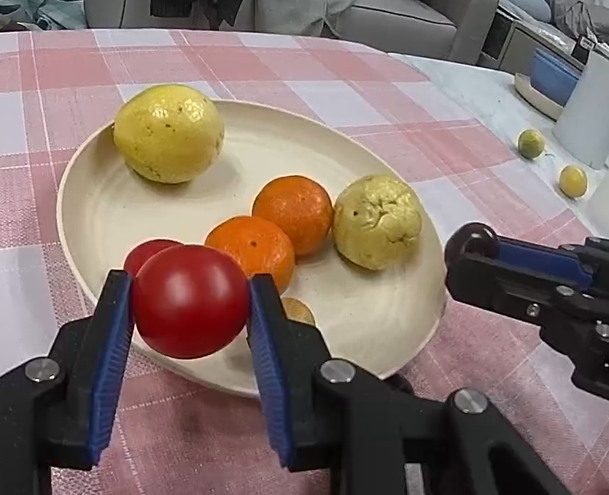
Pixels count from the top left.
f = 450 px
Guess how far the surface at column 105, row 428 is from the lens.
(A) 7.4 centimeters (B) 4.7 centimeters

(A)

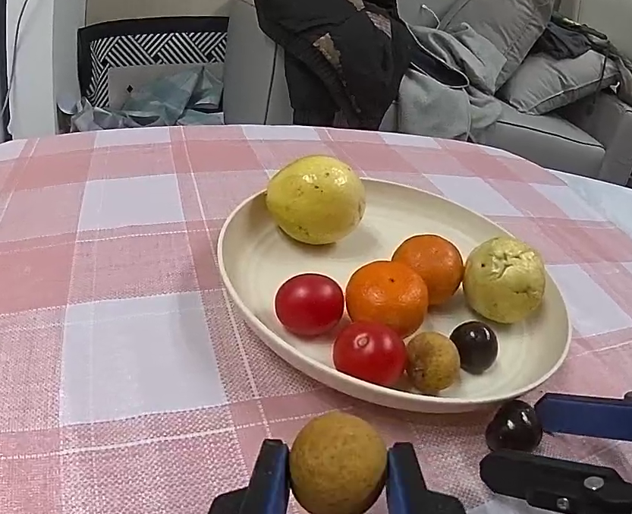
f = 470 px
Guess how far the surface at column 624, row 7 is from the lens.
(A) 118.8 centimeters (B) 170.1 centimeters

(B)

